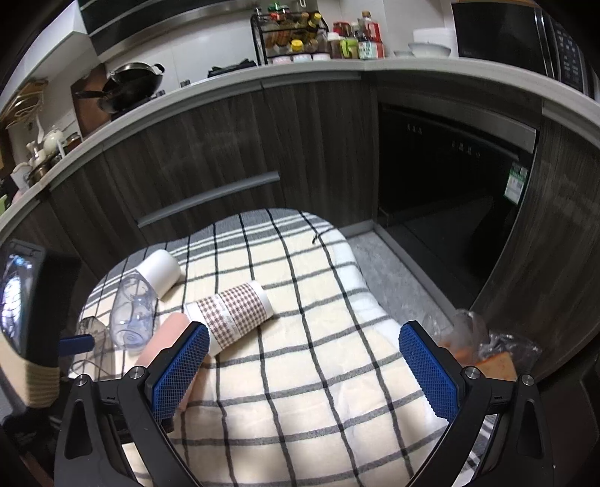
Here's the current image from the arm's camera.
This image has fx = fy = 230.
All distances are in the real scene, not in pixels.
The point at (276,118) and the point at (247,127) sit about one hundred two millimetres from each other.
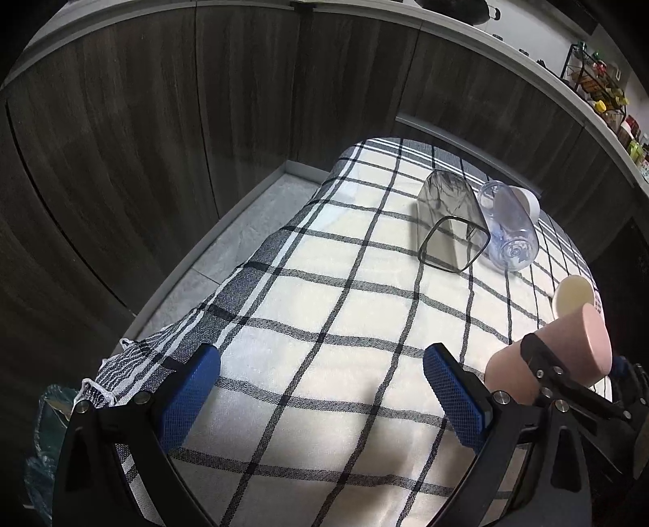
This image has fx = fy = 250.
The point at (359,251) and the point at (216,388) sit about one hundred sixty-seven millimetres from each other.
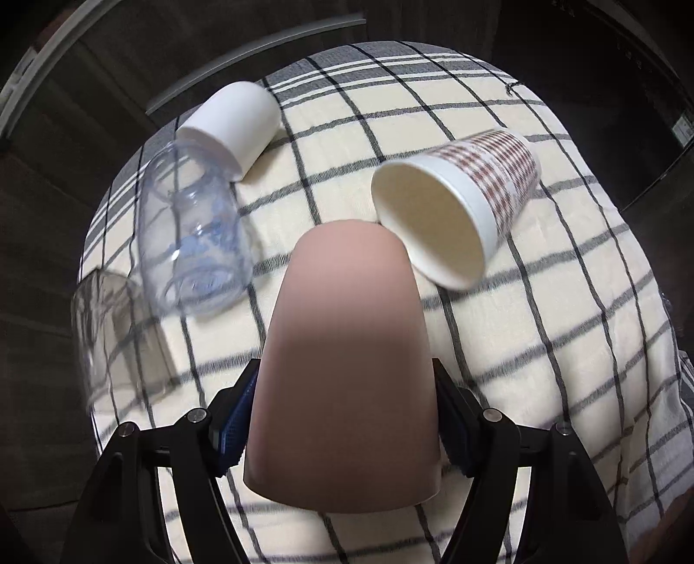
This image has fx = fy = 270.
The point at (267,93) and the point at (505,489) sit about two hundred forty-nine millimetres from each other.
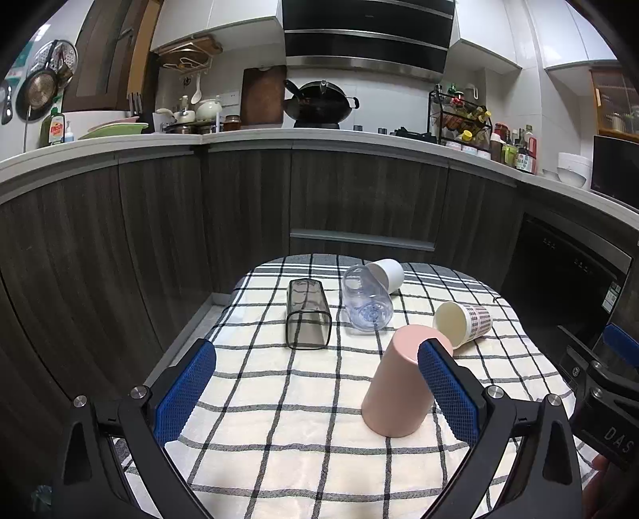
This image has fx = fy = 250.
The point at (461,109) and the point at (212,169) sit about one thousand two hundred seventy-one millimetres from each other.
